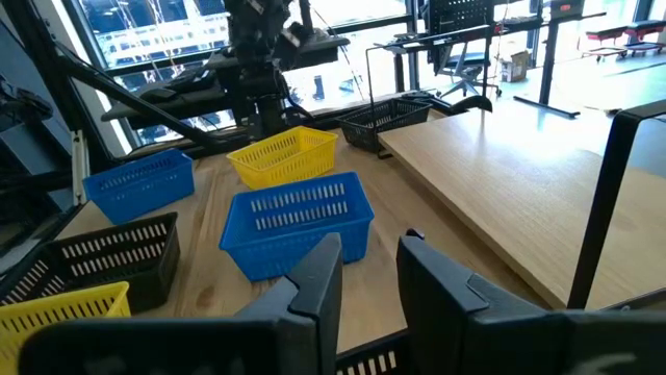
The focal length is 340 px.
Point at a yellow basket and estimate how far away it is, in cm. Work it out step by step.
Pixel: (297, 159)
Edges: (241, 177), (336, 140)
Size in the image = sqrt((336 - 241)^2 + (177 - 140)^2) = 102 px
Actual size: about 16.3 cm
Distance = focal length * actual size / size in the image = 340 * 16.3 / 102 = 54.3 cm
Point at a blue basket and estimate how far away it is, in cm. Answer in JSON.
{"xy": [132, 189], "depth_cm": 51.7}
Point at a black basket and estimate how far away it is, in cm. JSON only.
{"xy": [128, 253], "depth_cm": 40.1}
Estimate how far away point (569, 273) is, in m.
0.248
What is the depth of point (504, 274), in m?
0.317
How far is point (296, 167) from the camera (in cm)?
52.3
